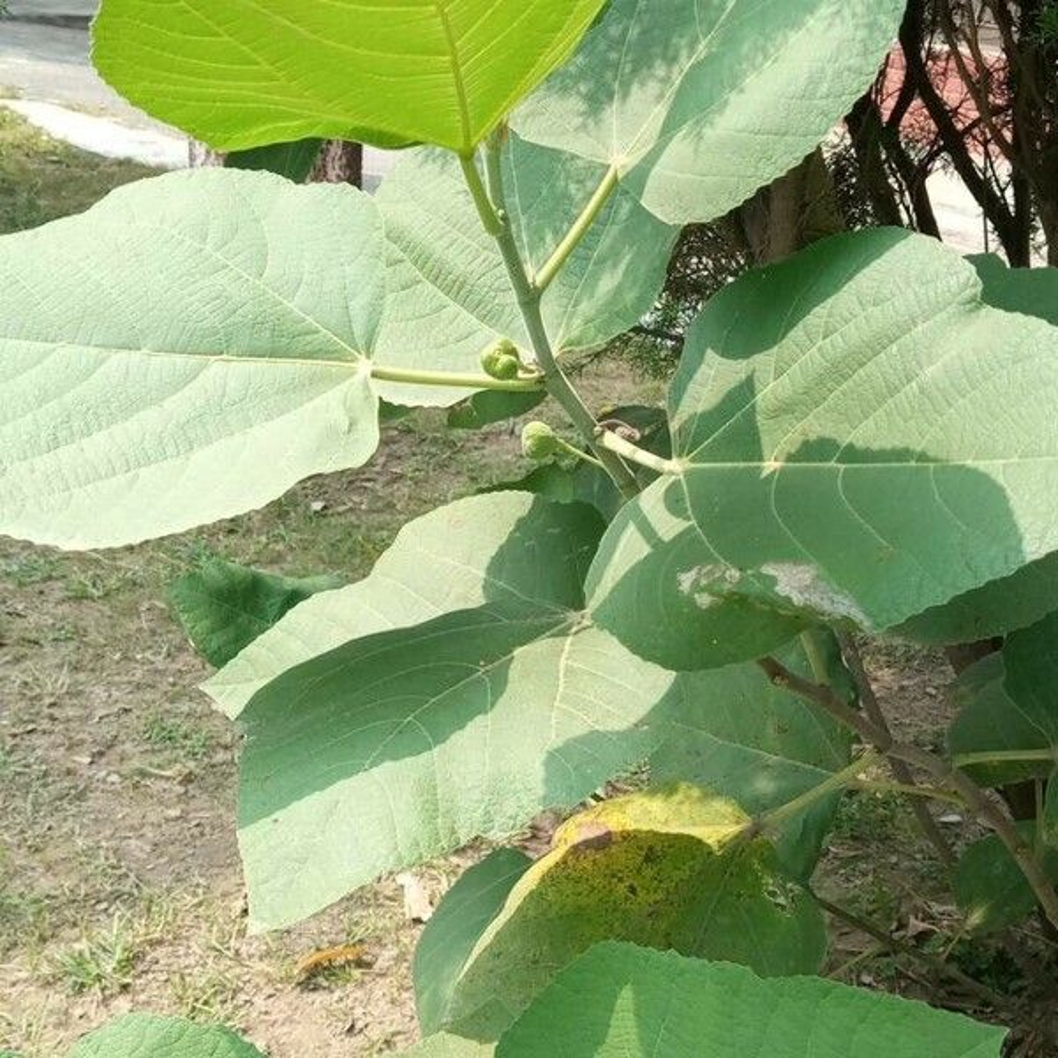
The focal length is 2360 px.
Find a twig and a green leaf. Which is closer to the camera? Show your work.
Twig: pixel (893, 762), depth ≈ 135.4 cm
Green leaf: pixel (441, 720), depth ≈ 92.3 cm
Compare the depths: 92.3 < 135.4
Answer: green leaf
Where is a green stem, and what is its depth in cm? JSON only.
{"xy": [535, 312], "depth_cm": 91.4}
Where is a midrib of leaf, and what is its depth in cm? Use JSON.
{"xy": [452, 688], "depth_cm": 93.6}
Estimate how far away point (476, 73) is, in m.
0.815
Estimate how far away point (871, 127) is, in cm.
174.6
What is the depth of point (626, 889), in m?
1.023
